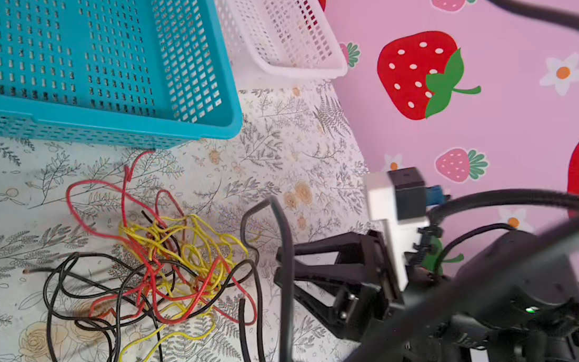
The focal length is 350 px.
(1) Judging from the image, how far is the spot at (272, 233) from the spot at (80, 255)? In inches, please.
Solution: roughly 9.8 in
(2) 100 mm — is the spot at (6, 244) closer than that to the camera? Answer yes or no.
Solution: No
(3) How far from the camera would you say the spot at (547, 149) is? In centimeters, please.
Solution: Somewhere near 62.7 cm.
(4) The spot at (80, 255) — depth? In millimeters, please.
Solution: Its depth is about 332 mm.
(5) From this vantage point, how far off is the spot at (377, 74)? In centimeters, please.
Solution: Its depth is about 81.5 cm.
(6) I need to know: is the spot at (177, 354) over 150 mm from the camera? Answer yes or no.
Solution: Yes
